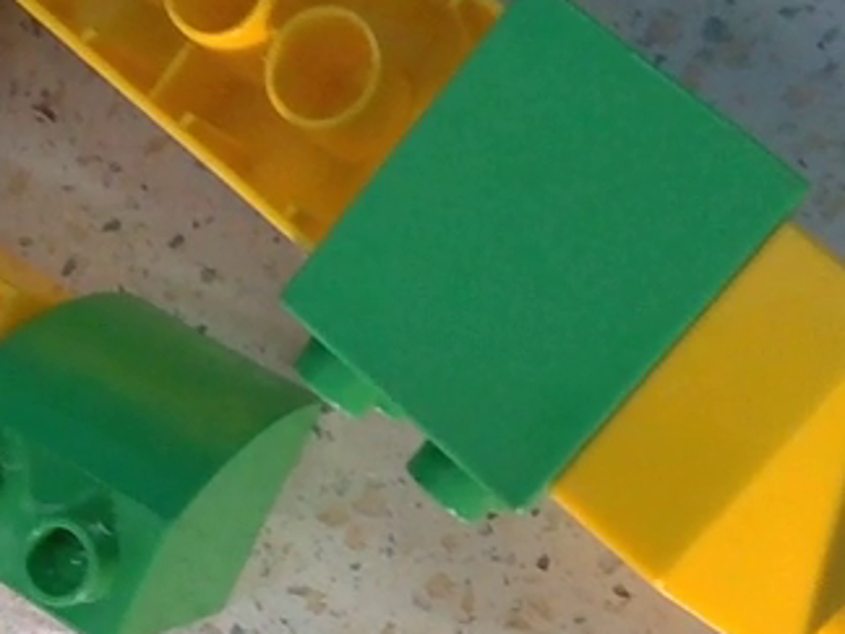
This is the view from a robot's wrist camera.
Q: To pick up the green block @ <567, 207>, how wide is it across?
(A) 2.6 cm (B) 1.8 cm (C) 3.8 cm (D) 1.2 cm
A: (C) 3.8 cm
